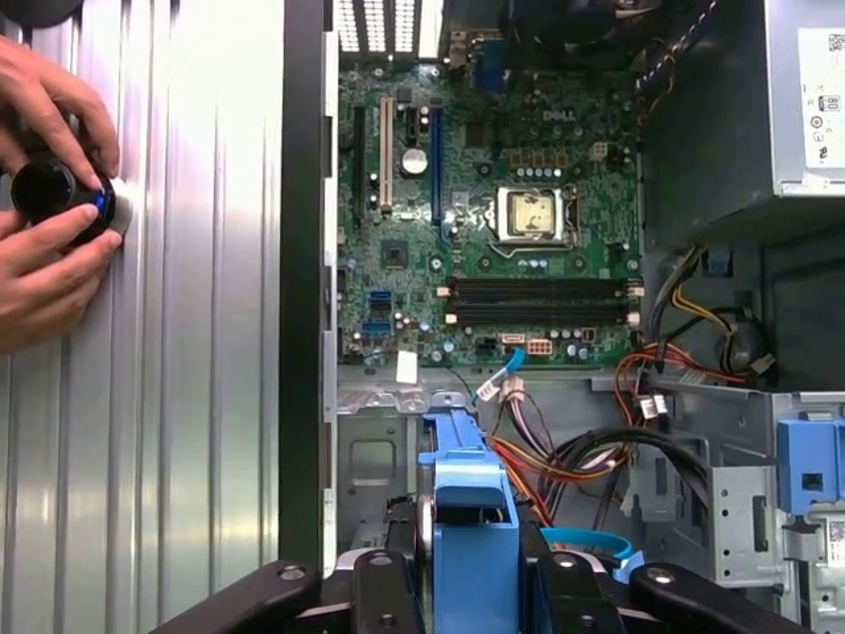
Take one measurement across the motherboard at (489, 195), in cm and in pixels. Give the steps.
Real size ≈ 23.1 cm
Edge pixels: (488, 364), (491, 76)
Size in the image = √((491 - 488)² + (364 - 76)²) = 288 px
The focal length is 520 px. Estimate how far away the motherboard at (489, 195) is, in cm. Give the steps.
Depth = focal length × real size / size in the image = 520 × 23.1 / 288 = 41.7 cm
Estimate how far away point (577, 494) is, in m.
0.418
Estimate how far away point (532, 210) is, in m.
0.415
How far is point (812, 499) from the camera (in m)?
0.260
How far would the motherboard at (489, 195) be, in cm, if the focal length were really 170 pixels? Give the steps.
Depth = focal length × real size / size in the image = 170 × 23.1 / 288 = 13.6 cm
